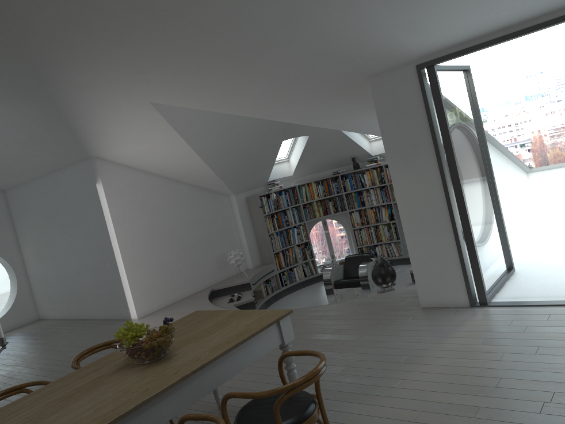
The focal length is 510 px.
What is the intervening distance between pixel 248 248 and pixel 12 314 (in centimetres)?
465

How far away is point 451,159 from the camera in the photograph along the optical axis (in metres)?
4.85

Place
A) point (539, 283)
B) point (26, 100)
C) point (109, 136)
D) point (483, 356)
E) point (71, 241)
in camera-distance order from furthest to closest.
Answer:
point (71, 241)
point (109, 136)
point (26, 100)
point (539, 283)
point (483, 356)

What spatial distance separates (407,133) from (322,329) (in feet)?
7.28

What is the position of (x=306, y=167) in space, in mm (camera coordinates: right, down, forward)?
(490, -920, 10425)

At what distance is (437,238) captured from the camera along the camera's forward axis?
508 cm

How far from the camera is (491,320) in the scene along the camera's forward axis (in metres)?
4.56

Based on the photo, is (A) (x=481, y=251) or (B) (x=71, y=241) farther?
(A) (x=481, y=251)

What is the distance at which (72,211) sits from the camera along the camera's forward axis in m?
8.55

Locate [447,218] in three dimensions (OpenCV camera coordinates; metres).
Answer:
(1.61, 0.07, 4.98)

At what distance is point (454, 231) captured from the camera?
4.95m

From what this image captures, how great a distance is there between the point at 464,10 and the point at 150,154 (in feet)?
16.5

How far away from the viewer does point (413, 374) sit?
12.9 feet

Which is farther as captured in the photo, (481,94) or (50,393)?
(481,94)

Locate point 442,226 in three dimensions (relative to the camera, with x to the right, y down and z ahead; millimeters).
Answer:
(1578, 147, 5026)

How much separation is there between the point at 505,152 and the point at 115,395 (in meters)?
6.30

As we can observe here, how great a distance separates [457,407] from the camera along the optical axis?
3.32 m

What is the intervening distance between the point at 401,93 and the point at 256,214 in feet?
17.6

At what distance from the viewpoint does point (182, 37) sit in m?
4.53

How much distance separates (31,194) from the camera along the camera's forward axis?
9290mm

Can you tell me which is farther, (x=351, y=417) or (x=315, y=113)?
(x=315, y=113)

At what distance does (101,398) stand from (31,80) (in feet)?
13.0

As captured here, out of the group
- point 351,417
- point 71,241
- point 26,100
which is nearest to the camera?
point 351,417
